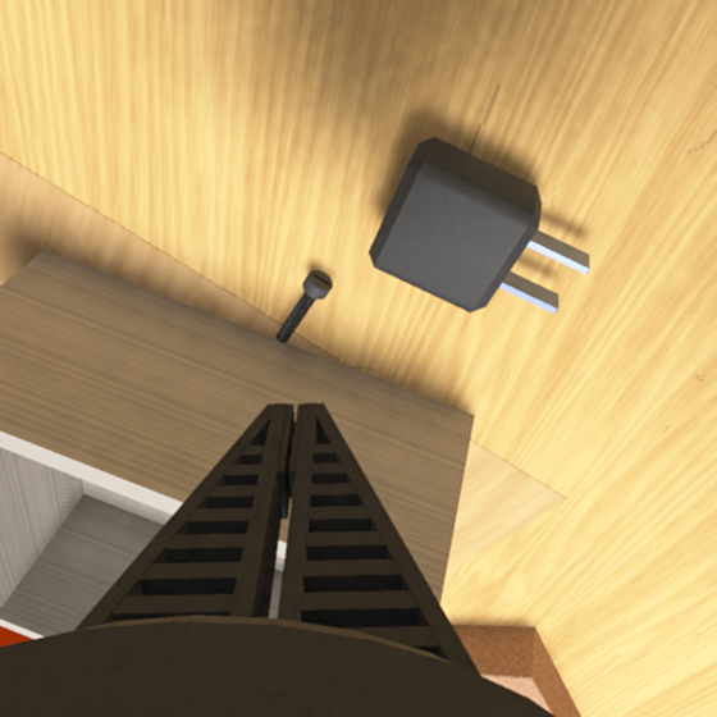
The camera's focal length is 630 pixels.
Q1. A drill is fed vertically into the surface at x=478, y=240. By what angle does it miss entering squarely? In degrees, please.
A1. 0

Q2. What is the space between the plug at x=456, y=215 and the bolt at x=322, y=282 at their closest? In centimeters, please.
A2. 2.1

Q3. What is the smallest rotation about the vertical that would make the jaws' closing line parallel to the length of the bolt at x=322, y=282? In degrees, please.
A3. 60

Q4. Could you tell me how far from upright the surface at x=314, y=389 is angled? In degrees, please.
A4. 0

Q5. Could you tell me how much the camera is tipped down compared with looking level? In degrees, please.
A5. 46

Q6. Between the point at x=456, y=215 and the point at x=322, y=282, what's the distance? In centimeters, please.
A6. 4.9

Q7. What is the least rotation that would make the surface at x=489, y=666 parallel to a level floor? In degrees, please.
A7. 90

